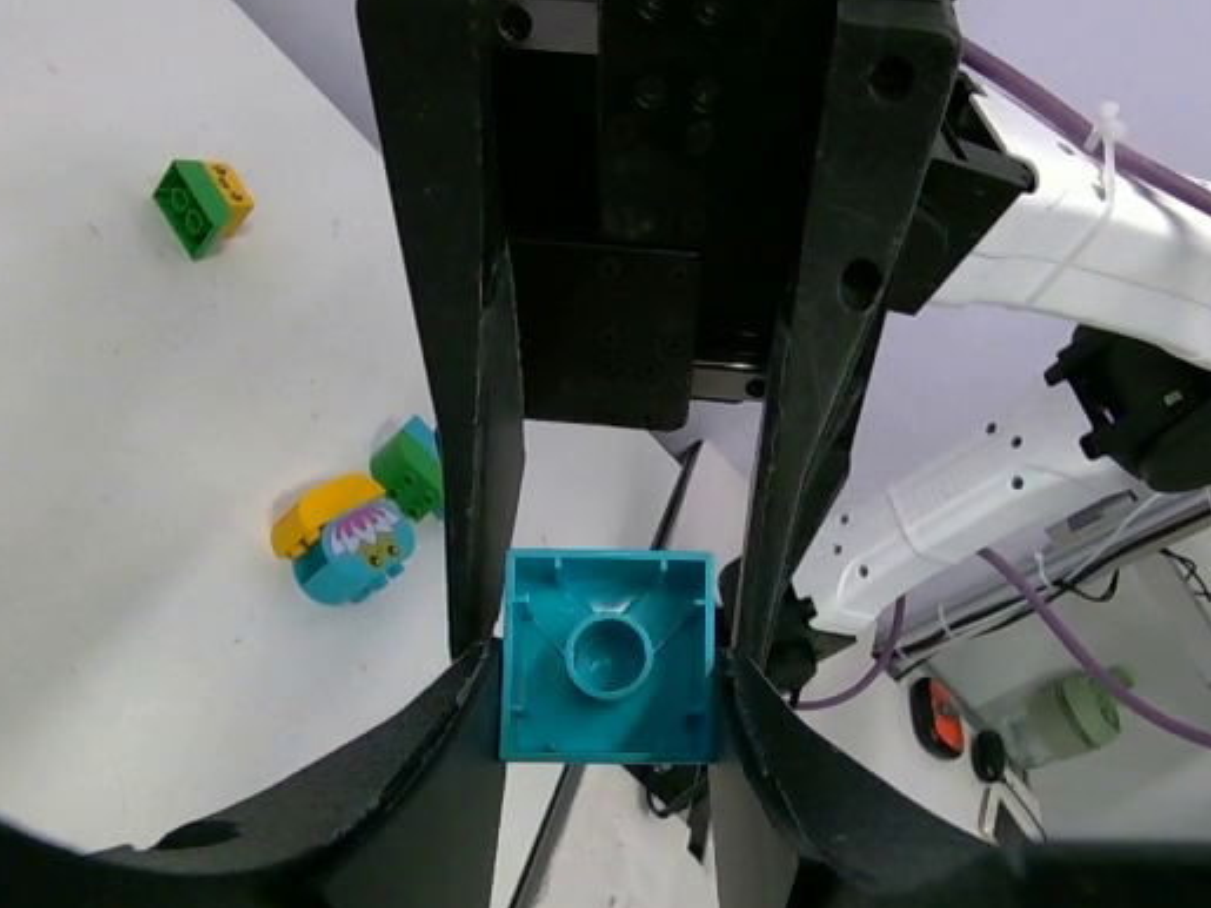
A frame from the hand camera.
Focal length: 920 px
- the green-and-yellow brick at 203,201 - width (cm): 5.0
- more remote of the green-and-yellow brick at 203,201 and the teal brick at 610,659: green-and-yellow brick
